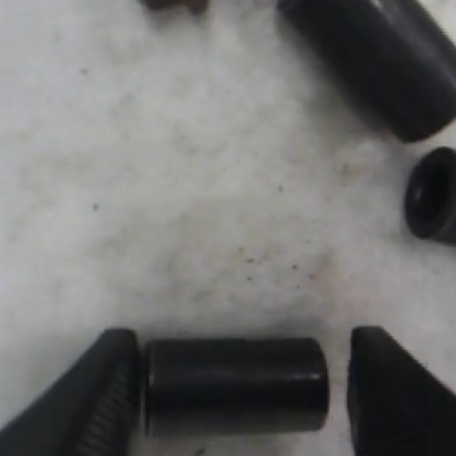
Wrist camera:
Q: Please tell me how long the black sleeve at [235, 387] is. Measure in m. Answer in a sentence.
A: The maximum extent of the black sleeve at [235, 387] is roughly 0.04 metres.
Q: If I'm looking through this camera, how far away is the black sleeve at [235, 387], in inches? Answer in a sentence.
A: In this image, the depth of the black sleeve at [235, 387] is roughly 5 inches.
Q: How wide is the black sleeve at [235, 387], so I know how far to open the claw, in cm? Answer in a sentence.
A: A gripper closing on the black sleeve at [235, 387] needs an opening of about 2 centimetres.
